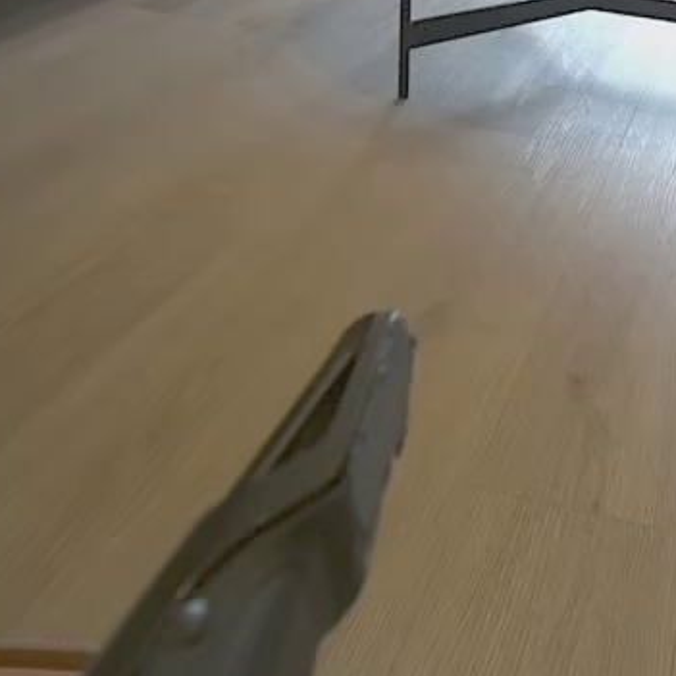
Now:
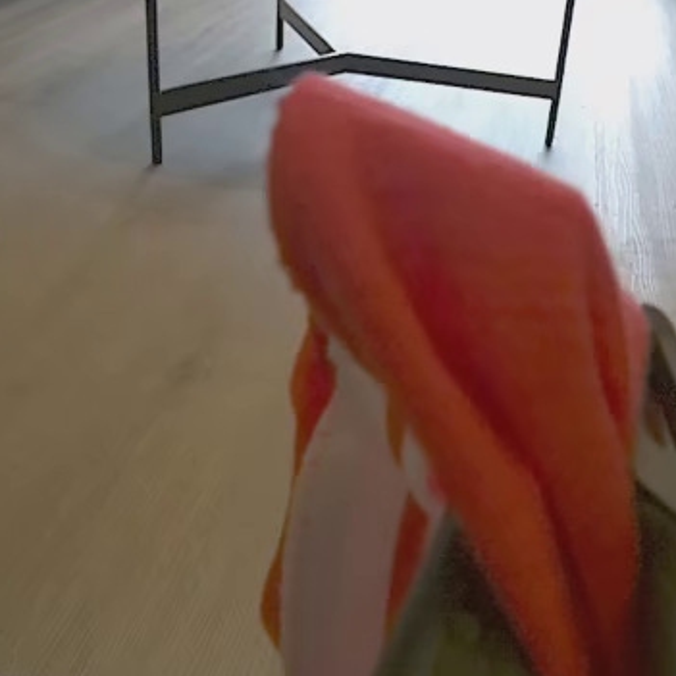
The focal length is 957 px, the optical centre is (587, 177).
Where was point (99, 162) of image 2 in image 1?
[347, 94]
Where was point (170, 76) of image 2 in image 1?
[419, 7]
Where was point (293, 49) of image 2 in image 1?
out of view
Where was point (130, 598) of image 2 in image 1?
[390, 558]
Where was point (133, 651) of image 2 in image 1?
[395, 621]
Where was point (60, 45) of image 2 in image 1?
out of view
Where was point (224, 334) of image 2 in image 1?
[476, 276]
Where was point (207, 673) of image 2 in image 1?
[473, 656]
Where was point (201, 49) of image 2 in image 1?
out of view
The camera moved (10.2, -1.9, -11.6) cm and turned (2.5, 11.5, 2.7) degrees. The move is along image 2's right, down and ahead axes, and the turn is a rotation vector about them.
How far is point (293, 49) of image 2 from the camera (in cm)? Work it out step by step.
Same point in image 1: out of view, so can't triangulate
Depth ≈ 202.3 cm
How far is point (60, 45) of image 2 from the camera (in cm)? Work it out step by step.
Same point in image 1: out of view, so can't triangulate
Depth ≈ 185.1 cm
